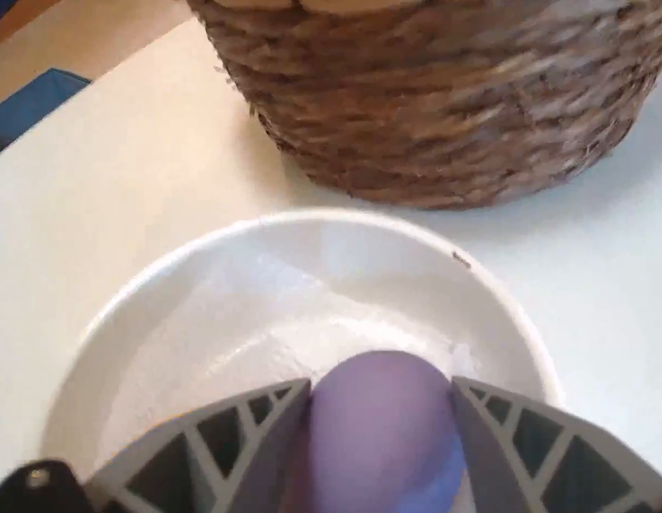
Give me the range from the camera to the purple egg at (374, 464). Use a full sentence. The purple egg at (374, 464) is at a depth of 11.5 centimetres.
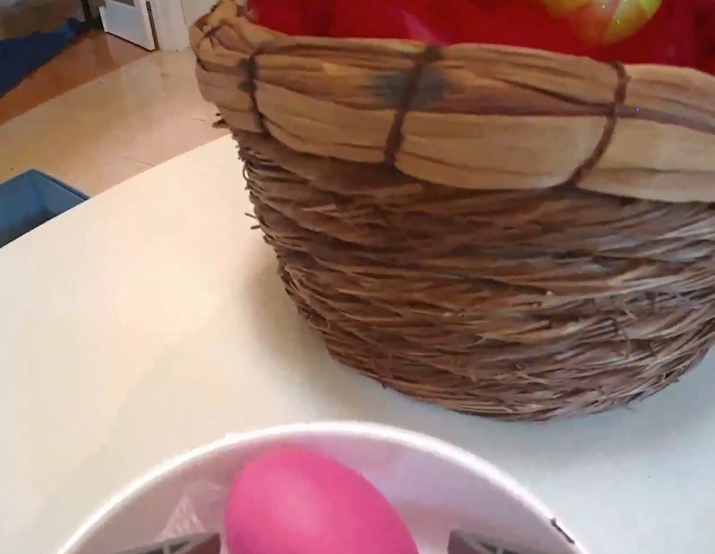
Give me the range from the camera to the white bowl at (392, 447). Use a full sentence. The white bowl at (392, 447) is at a depth of 13.2 centimetres.
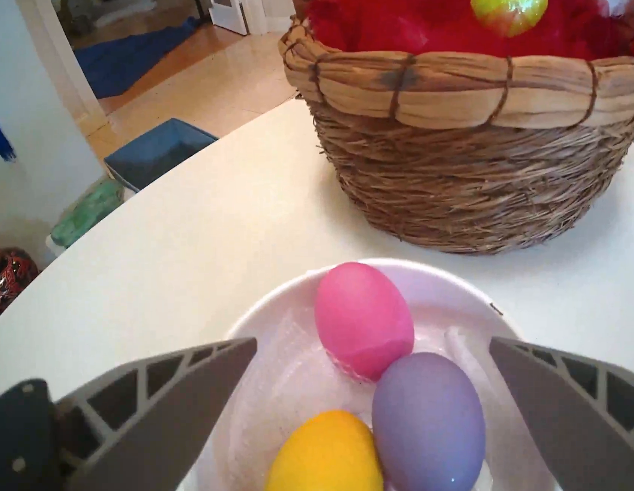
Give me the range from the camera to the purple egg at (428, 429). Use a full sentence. The purple egg at (428, 429) is at a depth of 11.5 centimetres.
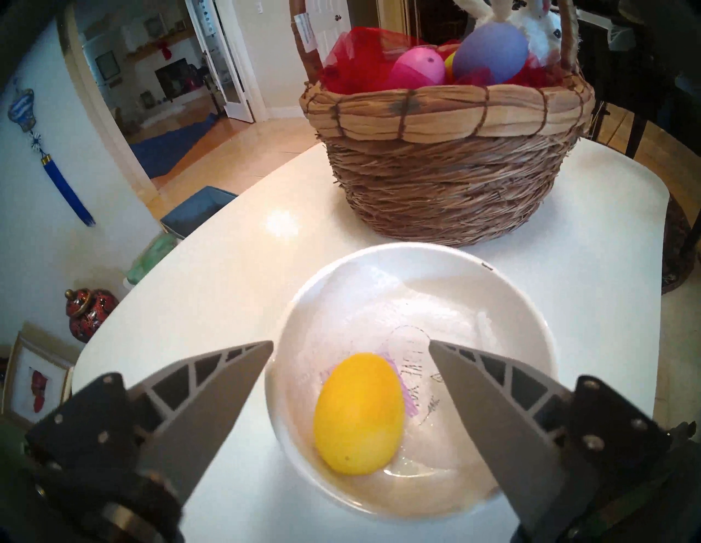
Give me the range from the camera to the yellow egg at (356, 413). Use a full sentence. The yellow egg at (356, 413) is at a depth of 10.6 centimetres.
